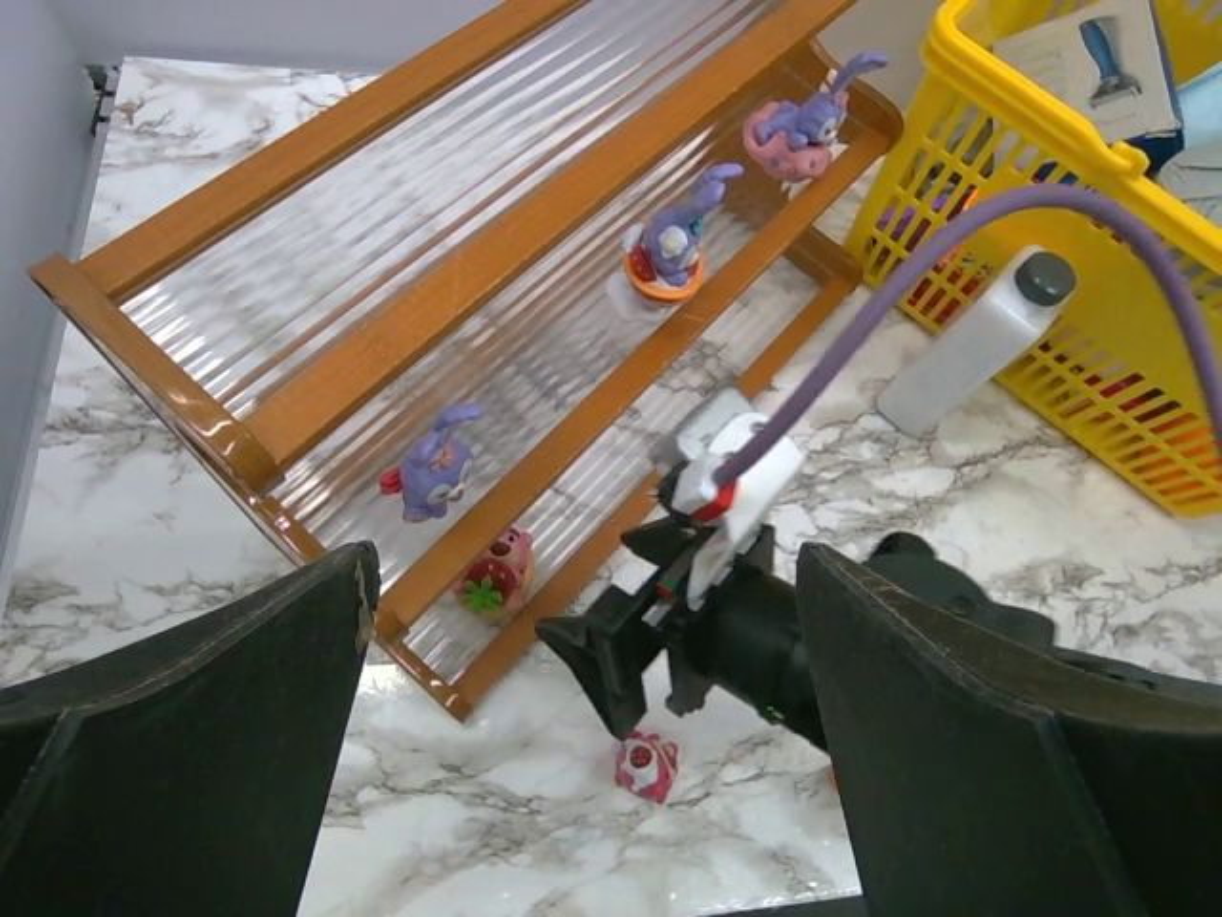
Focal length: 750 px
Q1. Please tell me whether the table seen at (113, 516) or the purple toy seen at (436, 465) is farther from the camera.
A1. That would be the table.

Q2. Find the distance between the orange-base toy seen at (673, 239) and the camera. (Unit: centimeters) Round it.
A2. 38 cm from the camera.

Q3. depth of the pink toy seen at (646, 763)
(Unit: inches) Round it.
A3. Close to 19 in.

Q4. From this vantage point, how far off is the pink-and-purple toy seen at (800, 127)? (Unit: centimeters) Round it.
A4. About 47 cm.

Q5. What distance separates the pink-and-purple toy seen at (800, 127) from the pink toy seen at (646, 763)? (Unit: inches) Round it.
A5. Roughly 16 in.

